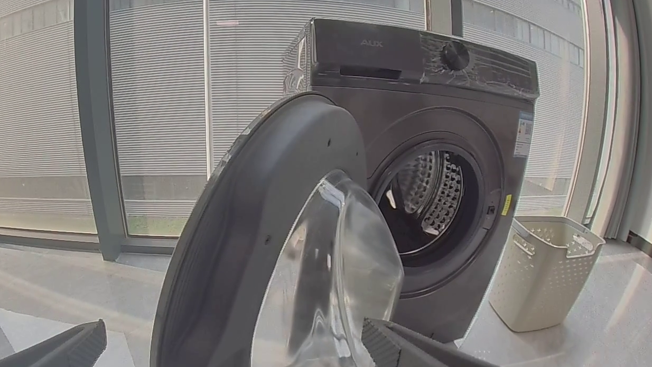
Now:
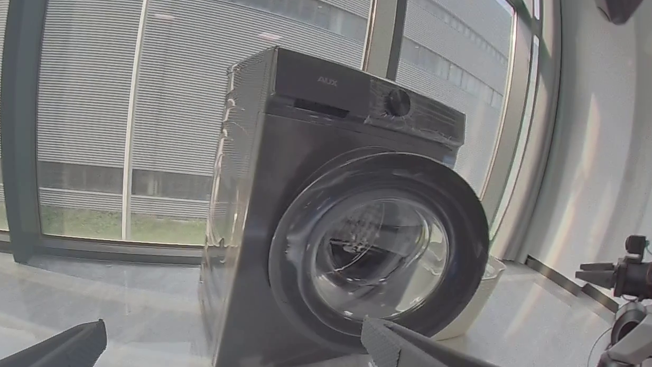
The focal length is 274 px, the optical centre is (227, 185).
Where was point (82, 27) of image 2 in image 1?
[147, 44]
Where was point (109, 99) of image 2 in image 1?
[185, 110]
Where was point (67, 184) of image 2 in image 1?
[152, 193]
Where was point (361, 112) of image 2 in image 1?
[415, 71]
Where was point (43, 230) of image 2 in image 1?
[129, 231]
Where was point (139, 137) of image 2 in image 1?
[218, 142]
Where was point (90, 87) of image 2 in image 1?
[162, 97]
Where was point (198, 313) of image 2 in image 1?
hidden
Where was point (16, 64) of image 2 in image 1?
[92, 85]
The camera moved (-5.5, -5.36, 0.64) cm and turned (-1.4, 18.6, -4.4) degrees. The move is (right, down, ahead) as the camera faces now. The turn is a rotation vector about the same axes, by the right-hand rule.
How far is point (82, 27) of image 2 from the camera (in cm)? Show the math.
In image 1: (147, 44)
Lens distortion: too large to triangulate
Depth ~ 87.2 cm
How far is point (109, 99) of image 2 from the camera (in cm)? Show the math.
In image 1: (185, 110)
Lens distortion: too large to triangulate
Depth ~ 98.3 cm
